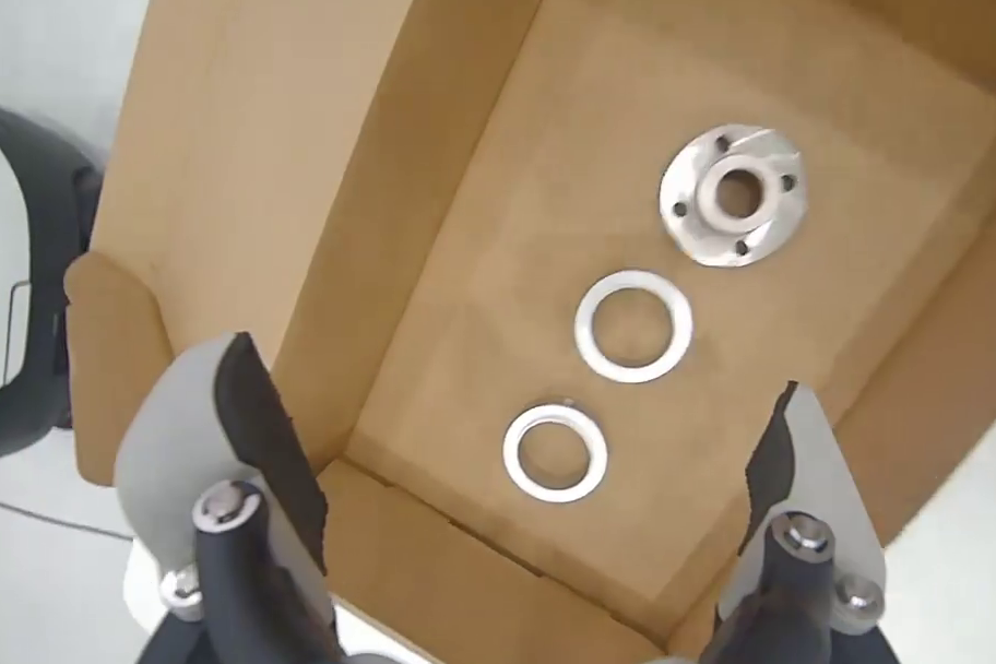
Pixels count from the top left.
**Question:** Is the breadth of the round flange near (716, 237) smaller than 4 centimeters? Return a boolean.
**Answer:** false

**Question:** Give the depth of the round flange near (716, 237) relative to the camera.
**Answer:** Looks like 21.2 centimeters.

